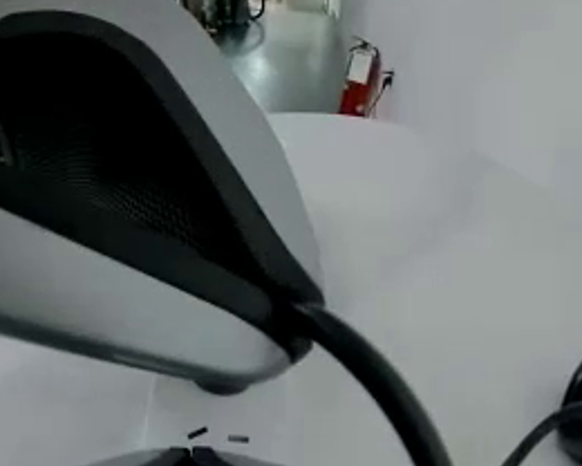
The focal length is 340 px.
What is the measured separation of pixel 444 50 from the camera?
966 mm

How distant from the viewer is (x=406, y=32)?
4.267ft

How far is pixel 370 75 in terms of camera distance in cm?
166.8

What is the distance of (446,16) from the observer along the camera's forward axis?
93.4cm
